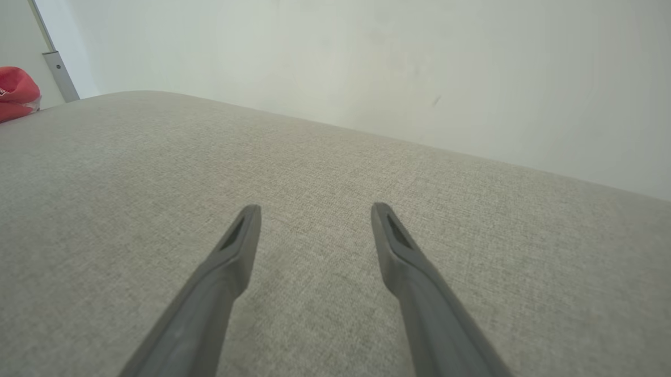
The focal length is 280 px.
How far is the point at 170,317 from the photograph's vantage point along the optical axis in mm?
63

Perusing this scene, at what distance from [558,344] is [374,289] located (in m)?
0.07

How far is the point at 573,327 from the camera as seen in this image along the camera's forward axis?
0.337ft

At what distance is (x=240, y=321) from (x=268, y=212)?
0.06 meters

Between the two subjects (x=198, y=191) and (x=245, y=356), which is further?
(x=198, y=191)

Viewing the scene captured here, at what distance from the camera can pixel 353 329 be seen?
99mm

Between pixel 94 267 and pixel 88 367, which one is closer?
pixel 88 367

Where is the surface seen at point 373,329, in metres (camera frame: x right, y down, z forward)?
(0.013, 0.050, 0.099)

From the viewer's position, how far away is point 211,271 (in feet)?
0.25

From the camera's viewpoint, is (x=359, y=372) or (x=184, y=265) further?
(x=184, y=265)

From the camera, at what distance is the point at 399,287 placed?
0.08m

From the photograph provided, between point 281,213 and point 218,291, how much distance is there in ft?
0.26

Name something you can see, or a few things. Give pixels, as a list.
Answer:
- pale wall (359, 53)

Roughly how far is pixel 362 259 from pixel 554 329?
0.07 meters

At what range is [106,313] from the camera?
0.10 metres

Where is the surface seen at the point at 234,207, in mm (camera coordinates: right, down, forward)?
(-57, 11, 155)

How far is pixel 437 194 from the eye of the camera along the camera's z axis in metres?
0.17

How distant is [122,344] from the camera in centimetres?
8.9
